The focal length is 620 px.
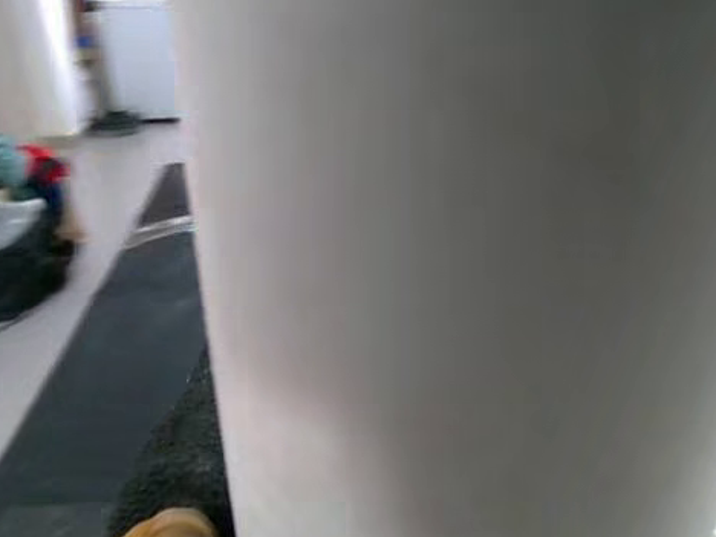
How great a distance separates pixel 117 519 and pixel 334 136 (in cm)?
5.4

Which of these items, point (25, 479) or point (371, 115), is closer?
point (371, 115)

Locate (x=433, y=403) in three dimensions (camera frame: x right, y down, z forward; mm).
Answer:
(6, 11, 48)

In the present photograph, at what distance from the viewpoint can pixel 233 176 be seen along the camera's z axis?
0.154 ft

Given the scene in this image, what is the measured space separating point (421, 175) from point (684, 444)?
3.2cm

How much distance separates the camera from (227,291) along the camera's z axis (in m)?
0.05

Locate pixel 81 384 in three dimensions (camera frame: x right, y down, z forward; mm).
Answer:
(-187, 79, 416)

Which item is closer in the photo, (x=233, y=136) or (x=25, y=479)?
(x=233, y=136)

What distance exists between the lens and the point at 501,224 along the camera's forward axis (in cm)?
4.2

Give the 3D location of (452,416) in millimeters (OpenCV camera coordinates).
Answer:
(7, 12, 49)

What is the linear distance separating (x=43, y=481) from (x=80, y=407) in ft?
0.20

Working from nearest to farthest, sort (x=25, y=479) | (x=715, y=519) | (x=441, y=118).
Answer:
1. (x=441, y=118)
2. (x=715, y=519)
3. (x=25, y=479)

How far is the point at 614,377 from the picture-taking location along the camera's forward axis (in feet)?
0.15

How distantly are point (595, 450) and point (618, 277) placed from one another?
1.5 centimetres

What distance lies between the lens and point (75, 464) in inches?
13.81

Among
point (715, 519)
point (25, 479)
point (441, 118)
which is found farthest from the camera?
point (25, 479)

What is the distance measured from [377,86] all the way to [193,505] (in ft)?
0.17

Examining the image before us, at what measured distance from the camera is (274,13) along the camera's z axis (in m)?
0.04

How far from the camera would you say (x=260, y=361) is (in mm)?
52

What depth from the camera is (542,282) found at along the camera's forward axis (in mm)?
43

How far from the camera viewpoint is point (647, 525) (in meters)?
0.06
